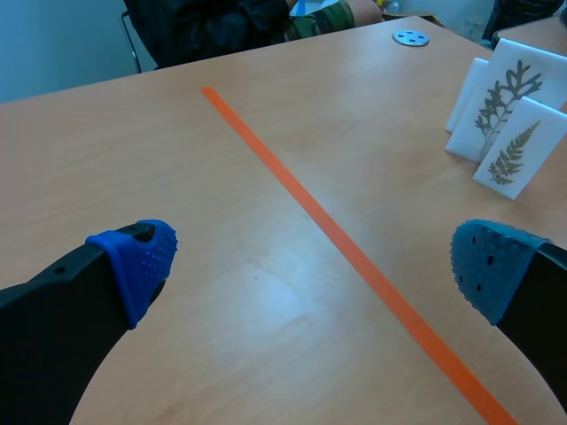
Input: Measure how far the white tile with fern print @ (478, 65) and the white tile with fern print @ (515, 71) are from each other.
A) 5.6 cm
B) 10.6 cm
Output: A
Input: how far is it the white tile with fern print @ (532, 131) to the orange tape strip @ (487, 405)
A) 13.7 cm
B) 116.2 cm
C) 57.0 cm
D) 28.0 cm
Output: D
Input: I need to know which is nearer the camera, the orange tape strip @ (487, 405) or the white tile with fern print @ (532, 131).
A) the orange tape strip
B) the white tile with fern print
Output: A
